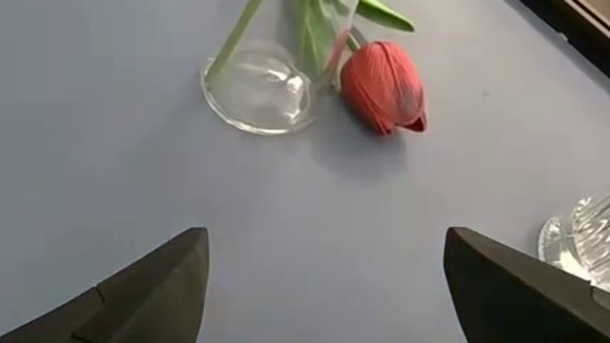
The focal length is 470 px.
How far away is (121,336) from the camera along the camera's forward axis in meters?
0.061

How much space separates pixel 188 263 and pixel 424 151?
164 millimetres

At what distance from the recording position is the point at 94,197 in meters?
0.170

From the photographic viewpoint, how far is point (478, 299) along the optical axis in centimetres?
9.2

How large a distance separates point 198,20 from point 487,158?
163 mm

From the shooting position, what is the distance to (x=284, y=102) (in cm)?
22.1

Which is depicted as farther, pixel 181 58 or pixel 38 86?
pixel 181 58

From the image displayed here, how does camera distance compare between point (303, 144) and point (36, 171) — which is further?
point (303, 144)

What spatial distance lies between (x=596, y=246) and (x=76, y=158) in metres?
0.208

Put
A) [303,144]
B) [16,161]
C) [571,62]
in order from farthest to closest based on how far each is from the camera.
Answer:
[571,62]
[303,144]
[16,161]

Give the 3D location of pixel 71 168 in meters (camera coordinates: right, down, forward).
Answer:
(-0.089, -0.001, 0.174)

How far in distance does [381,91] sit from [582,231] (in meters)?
0.103

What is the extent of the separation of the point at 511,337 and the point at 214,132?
14.9 centimetres

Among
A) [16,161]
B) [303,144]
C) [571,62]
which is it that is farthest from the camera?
[571,62]

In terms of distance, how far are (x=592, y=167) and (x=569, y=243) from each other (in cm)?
7.8

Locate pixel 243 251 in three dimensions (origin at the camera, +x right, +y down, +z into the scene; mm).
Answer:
(-23, 30, 174)

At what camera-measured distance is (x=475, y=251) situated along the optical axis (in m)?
0.093

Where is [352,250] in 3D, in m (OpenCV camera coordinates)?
(0.019, 0.031, 0.187)

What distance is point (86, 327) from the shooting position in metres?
0.061

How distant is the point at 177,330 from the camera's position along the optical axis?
0.271ft

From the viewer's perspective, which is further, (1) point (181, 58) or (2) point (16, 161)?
(1) point (181, 58)

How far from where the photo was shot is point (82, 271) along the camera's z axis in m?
0.154

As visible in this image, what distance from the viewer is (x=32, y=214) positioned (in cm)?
16.1
